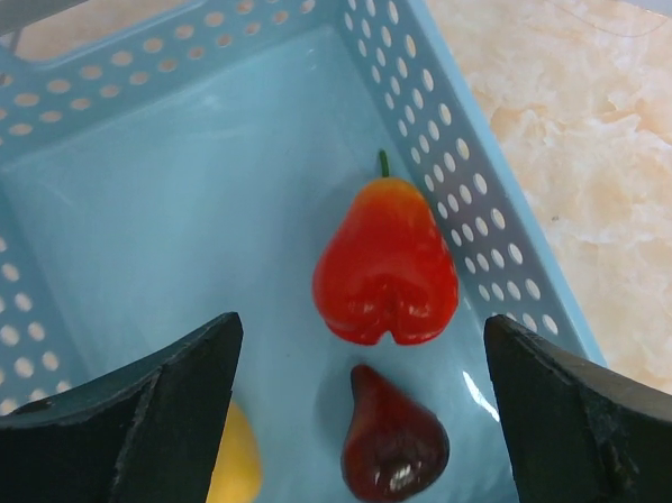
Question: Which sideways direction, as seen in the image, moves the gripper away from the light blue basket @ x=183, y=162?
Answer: right

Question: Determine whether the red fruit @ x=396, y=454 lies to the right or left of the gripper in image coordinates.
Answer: right

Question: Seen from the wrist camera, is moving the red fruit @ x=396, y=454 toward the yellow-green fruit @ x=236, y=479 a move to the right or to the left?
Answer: left

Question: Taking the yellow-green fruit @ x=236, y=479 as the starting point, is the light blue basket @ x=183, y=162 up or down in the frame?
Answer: up

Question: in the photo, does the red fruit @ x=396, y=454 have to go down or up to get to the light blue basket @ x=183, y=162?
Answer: up

